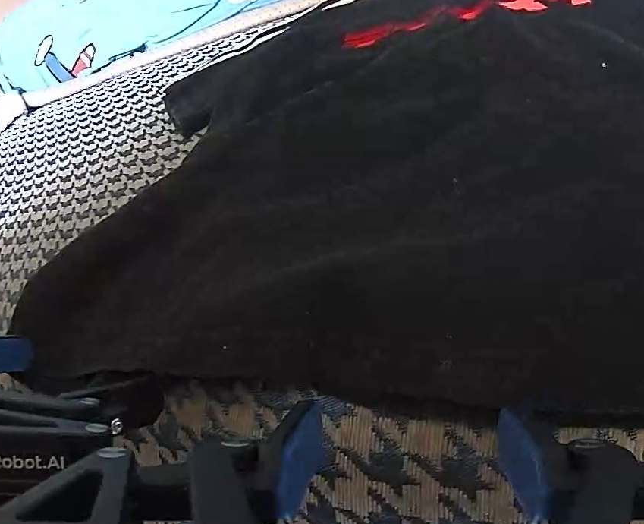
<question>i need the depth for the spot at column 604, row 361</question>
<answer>0.153 m</answer>
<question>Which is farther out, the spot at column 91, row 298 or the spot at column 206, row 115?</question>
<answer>The spot at column 206, row 115</answer>
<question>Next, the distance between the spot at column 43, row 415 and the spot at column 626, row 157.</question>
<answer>0.236 m</answer>
